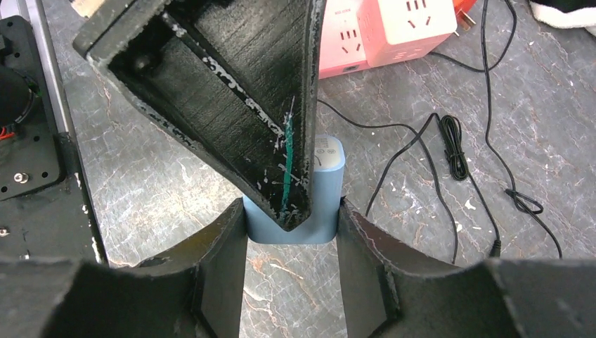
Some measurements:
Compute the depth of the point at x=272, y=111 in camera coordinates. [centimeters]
9.7
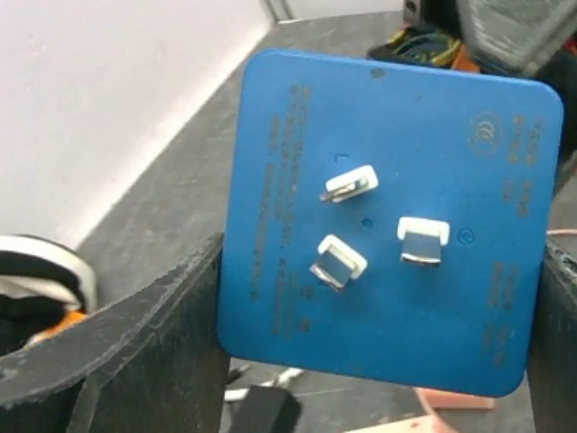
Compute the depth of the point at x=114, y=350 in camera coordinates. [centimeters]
8.9
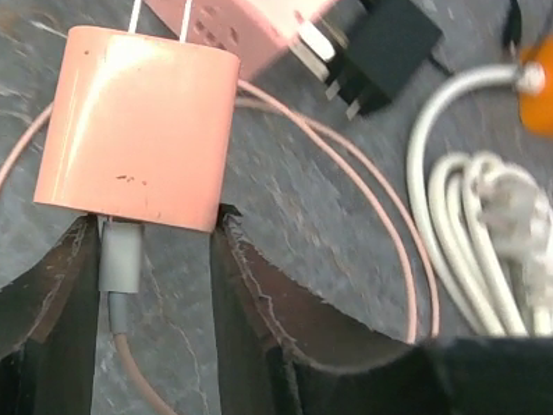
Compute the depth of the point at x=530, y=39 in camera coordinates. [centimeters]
35.0
